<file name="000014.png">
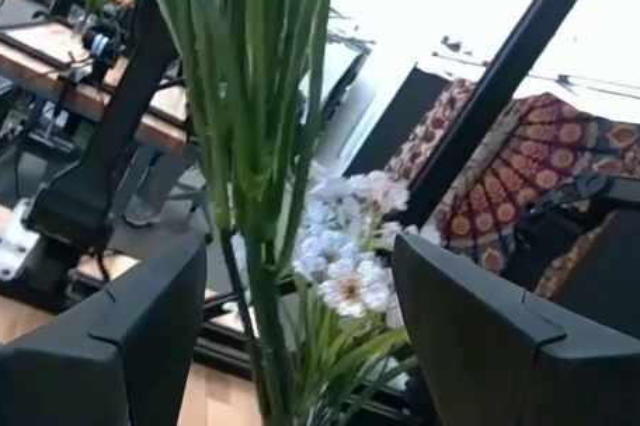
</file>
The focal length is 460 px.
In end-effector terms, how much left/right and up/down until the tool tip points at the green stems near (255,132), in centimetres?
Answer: 1.2 to the left, 2.8 up
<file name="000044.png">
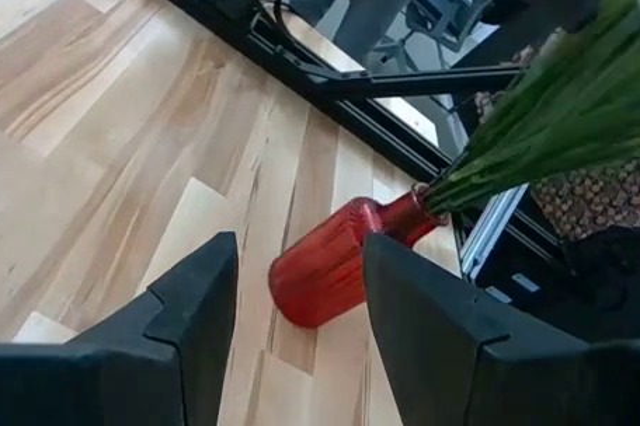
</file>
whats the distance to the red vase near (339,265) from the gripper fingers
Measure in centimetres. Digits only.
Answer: 18.9
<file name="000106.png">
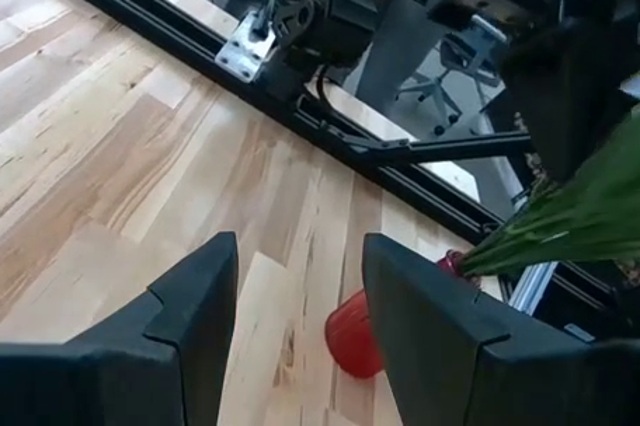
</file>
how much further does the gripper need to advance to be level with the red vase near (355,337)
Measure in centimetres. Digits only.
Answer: 19.3
